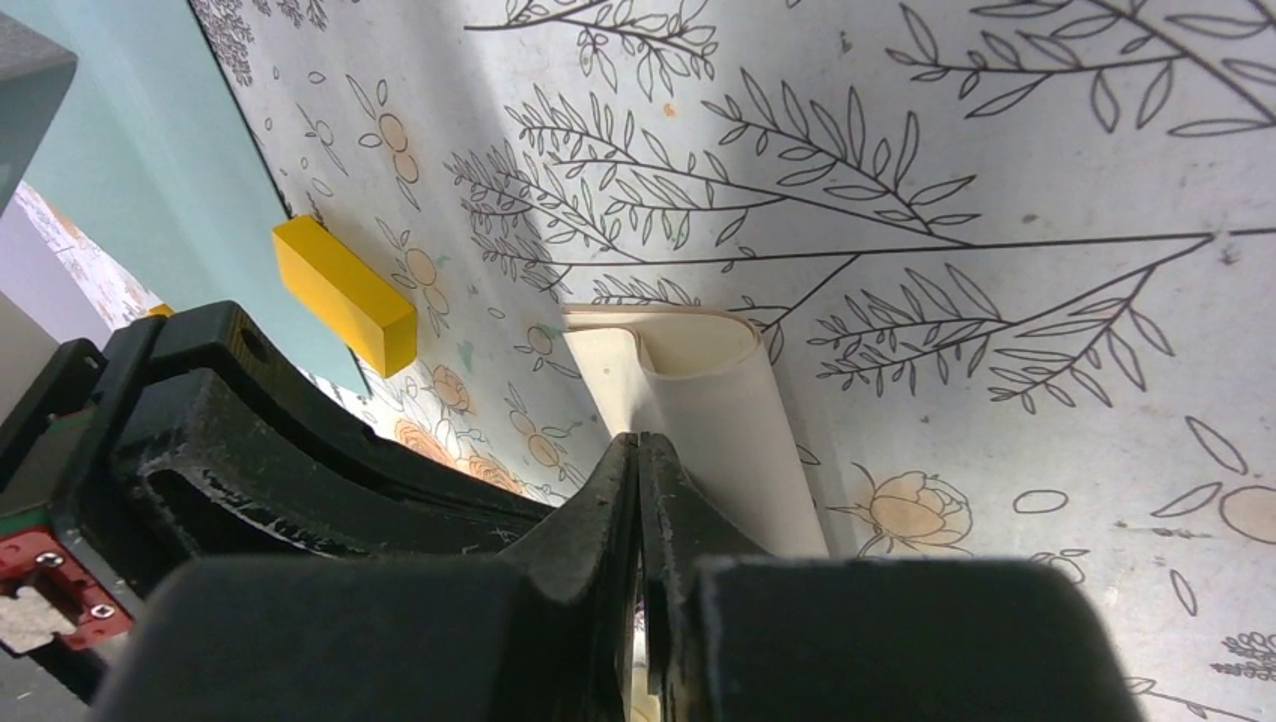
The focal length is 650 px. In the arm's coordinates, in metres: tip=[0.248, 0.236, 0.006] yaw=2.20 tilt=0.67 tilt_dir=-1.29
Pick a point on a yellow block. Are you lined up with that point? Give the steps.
Yellow block: at (334, 285)
Spot straight below the gripper: (651, 437)
Error right in the picture ≈ -0.104 m
Error up in the picture ≈ 0.012 m
Picture right, in the arm's axes = (cos(yaw), sin(yaw)) = (cos(2.20), sin(2.20)) = (-0.589, 0.808)
Picture up, in the arm's axes = (-sin(yaw), cos(yaw)) = (-0.808, -0.589)
Move = error right * picture right + error up * picture up = -0.104 * (-0.589, 0.808) + 0.012 * (-0.808, -0.589) = (0.052, -0.091) m
New position = tip + move = (0.248, 0.236) + (0.052, -0.091) = (0.300, 0.145) m
Length of the move = sqrt(0.052^2 + (-0.091)^2) = 0.105 m
Lined up (within 0.02 m)? 0.105 >= 0.02, so no
